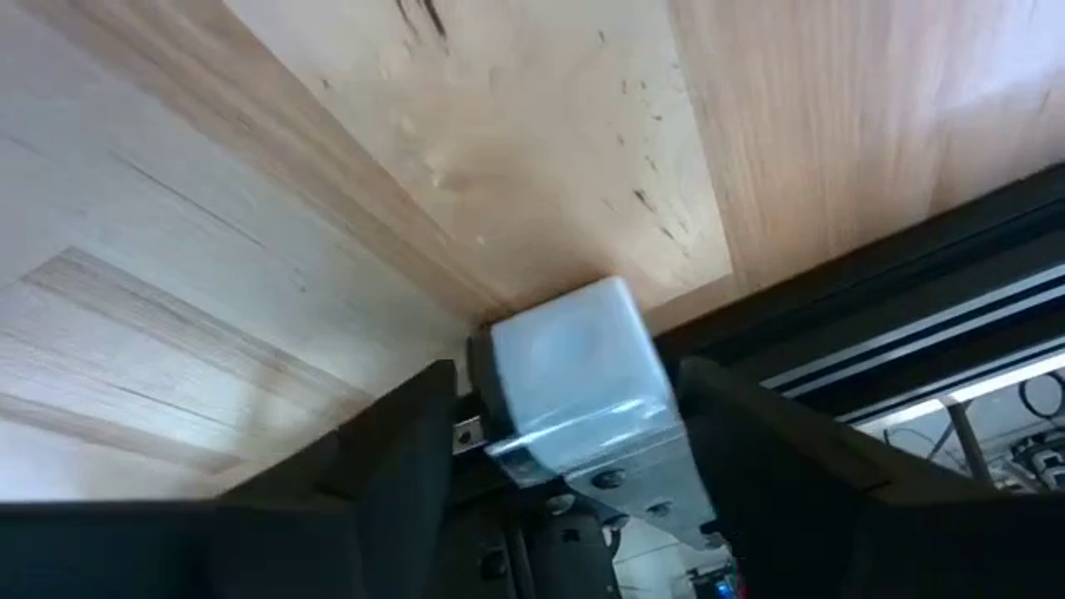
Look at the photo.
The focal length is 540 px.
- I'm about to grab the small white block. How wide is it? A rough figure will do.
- 0.03 m.
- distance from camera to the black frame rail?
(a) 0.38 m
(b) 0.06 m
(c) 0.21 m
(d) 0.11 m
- d
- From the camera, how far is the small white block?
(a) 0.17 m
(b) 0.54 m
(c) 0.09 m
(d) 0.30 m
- c
